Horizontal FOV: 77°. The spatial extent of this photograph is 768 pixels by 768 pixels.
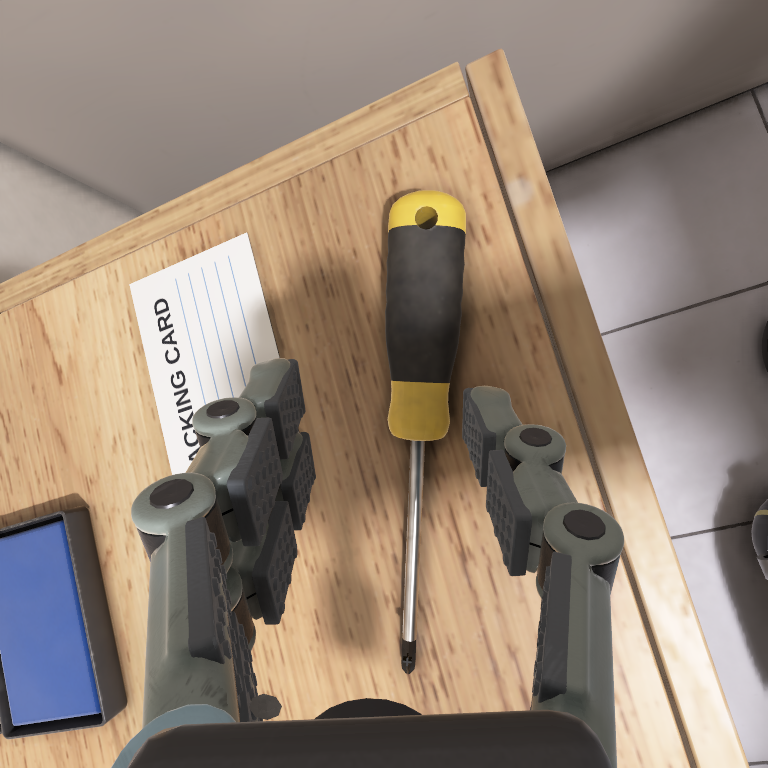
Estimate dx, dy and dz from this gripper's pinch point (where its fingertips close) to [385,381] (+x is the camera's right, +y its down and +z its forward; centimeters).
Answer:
(0.0, -1.5, 7.7)

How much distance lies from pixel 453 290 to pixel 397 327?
2.6 centimetres

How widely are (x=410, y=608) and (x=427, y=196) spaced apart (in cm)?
17.0

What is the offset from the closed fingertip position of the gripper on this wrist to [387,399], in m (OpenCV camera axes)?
(0.001, -0.007, 0.076)

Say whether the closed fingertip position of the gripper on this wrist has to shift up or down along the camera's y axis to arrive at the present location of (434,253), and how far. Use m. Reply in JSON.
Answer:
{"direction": "up", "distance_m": 0.065}

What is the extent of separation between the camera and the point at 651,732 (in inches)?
7.35

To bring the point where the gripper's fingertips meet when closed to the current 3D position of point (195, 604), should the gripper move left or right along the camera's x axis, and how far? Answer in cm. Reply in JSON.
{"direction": "left", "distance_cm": 2.8}

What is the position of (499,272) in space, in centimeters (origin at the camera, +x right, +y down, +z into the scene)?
(5.0, -4.9, 20.9)

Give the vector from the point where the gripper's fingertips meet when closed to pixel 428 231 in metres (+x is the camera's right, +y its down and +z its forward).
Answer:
(0.017, -0.074, 0.042)

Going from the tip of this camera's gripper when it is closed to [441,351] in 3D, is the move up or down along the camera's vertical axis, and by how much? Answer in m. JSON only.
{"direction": "up", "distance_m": 0.027}

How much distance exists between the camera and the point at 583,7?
58.0cm

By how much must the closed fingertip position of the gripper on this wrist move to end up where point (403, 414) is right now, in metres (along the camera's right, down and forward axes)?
(0.008, -0.002, 0.049)

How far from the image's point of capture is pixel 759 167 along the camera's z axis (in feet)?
2.86

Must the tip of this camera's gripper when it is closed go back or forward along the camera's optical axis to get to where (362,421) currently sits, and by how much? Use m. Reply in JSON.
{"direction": "forward", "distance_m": 0.079}

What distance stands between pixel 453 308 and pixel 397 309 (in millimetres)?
22

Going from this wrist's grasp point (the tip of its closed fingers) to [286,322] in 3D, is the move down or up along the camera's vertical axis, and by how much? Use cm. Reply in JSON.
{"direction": "up", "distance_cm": 4.5}

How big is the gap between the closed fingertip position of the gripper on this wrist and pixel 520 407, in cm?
8.3

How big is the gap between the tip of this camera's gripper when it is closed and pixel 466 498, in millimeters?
82

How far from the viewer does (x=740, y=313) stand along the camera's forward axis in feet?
2.86

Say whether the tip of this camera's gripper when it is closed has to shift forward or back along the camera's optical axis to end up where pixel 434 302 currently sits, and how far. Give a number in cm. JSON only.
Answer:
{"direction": "forward", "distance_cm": 4.3}
